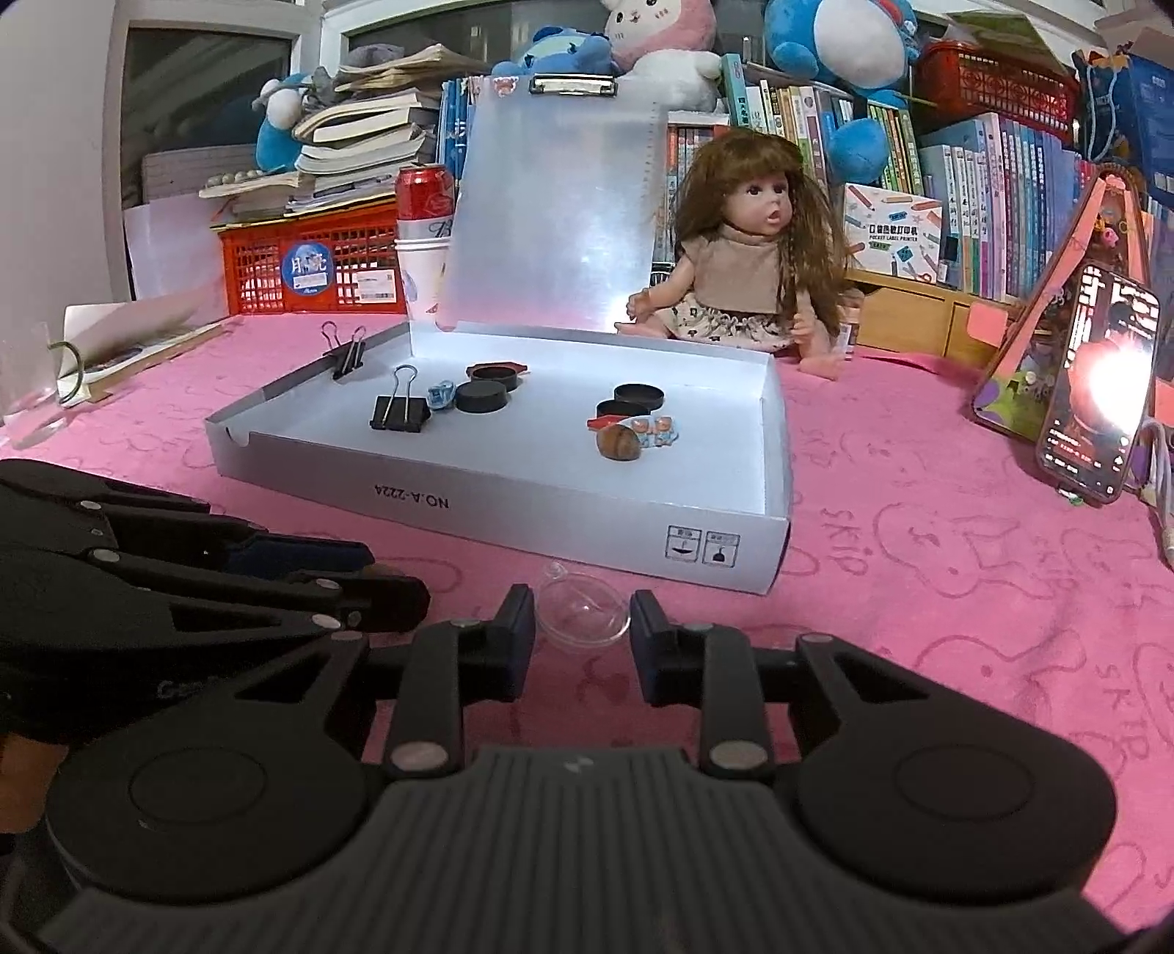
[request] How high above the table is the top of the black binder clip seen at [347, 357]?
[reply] 1.4 inches
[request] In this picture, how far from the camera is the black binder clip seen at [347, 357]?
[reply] 14.4 inches
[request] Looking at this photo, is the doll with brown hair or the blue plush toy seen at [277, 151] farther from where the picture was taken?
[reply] the blue plush toy
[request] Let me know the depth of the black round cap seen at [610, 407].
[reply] 13.5 inches
